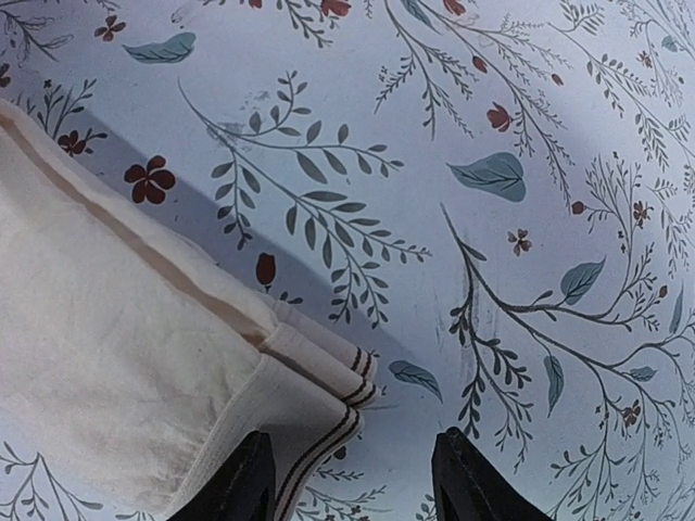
The surface at (441, 177) and the surface at (572, 279) sit about 7.3 centimetres from each other.
Weighing the surface at (224, 191) against the surface at (232, 462) for camera distance, the nearer is the surface at (232, 462).
From the viewpoint of this photo, the surface at (572, 279) is 13.6 centimetres away.
